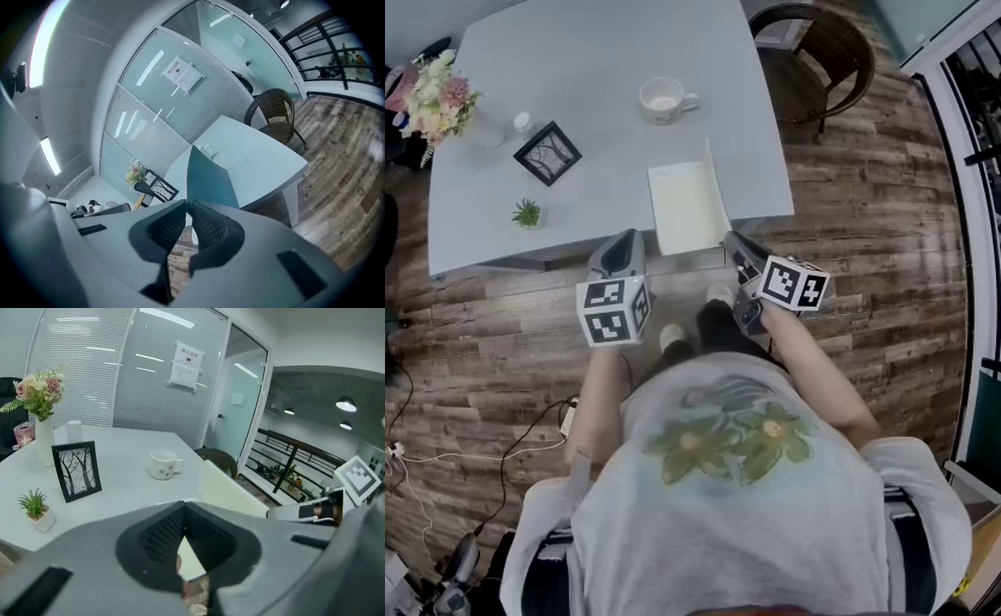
estimated depth of the point at <133, 489>	0.37 m
lens-to-point at <268, 376> distance	1.47 m
distance from the point at <272, 423> to the point at <245, 427>	3.90 m
the point at <133, 489> / the point at <133, 413> distance	0.99 m
camera range to the point at <272, 423>	4.65 m
direct distance the point at <146, 449>–the point at <104, 487>	0.36 m
the point at <146, 449> z distance from camera	0.66 m
